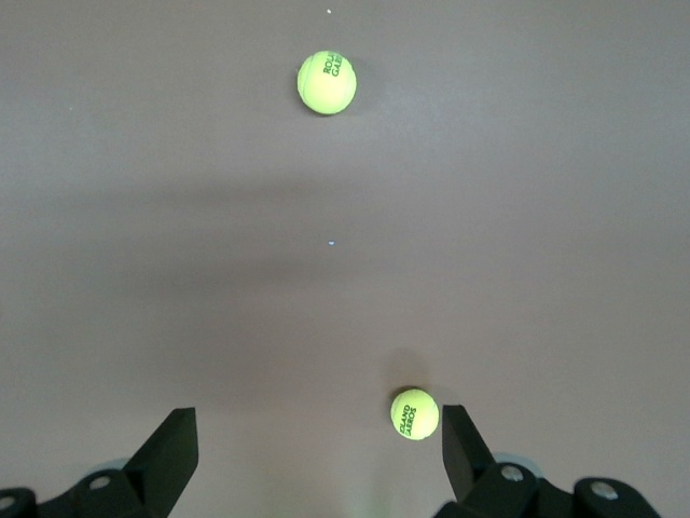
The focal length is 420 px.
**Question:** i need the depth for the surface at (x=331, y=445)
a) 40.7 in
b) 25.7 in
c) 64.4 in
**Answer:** b

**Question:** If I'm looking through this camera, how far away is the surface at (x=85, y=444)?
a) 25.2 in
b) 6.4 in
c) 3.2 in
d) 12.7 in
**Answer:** a

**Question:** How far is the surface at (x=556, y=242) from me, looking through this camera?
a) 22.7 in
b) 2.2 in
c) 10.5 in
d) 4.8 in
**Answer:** a

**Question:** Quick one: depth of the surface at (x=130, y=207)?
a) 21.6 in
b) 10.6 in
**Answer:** a

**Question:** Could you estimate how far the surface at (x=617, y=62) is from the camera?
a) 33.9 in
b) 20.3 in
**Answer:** b

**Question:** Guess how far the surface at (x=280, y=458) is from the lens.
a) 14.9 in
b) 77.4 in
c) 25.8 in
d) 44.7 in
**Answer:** c

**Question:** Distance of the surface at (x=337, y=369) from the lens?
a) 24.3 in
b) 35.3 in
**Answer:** a

